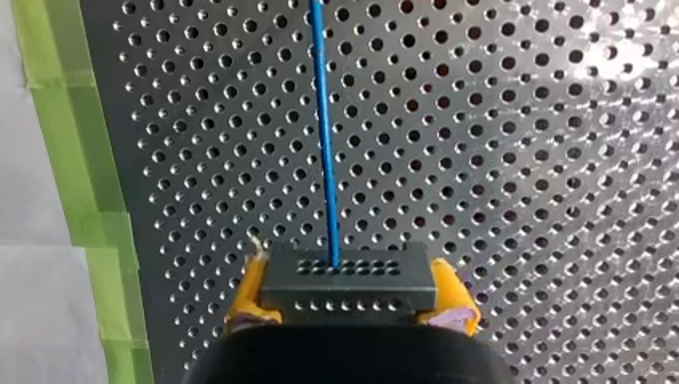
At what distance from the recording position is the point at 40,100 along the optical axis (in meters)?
0.343

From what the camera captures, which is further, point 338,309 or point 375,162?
point 375,162

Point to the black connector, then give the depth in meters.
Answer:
[385,293], 0.110 meters

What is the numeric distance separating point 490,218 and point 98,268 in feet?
0.972

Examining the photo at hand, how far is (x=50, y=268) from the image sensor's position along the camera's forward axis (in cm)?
38.1

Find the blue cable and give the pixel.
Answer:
(322, 127)

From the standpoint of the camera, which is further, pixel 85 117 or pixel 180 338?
pixel 180 338

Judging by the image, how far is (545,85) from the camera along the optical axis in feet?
0.993

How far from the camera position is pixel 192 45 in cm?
32.0

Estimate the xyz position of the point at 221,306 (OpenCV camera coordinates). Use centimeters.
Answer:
(-9.2, 7.8, 37.1)

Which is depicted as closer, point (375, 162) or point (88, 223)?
point (375, 162)

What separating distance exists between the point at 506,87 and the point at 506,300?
0.148 metres

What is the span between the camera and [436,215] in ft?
1.092

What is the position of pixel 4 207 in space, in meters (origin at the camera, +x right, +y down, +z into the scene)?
(-0.259, 0.001, 0.371)

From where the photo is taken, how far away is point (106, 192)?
14.04 inches

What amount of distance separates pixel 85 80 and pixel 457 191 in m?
0.267

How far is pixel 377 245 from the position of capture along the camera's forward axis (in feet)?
1.128

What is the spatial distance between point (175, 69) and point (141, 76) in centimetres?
2.6

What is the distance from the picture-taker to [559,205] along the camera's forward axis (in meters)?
0.322
